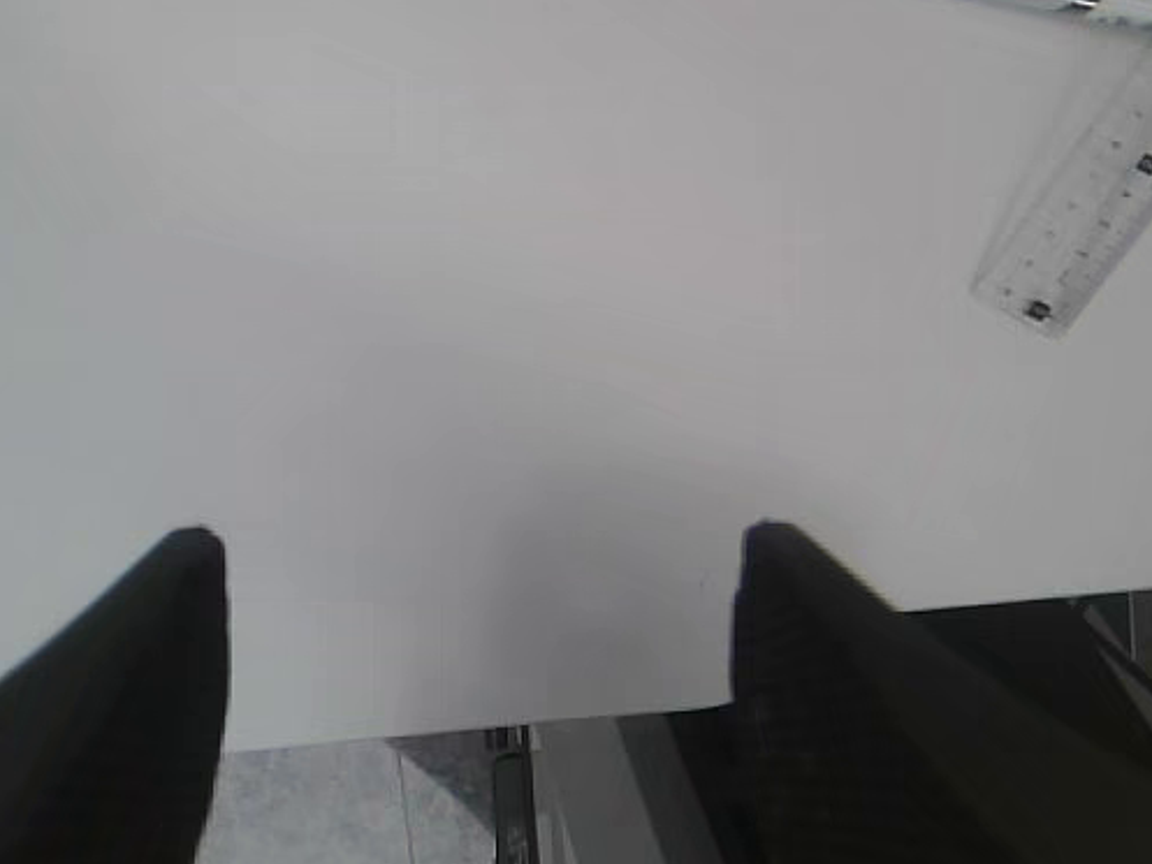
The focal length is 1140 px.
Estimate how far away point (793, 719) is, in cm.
10.2
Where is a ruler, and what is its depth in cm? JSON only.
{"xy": [1136, 154], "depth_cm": 32.9}
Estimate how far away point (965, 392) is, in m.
0.346
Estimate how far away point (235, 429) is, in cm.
34.8
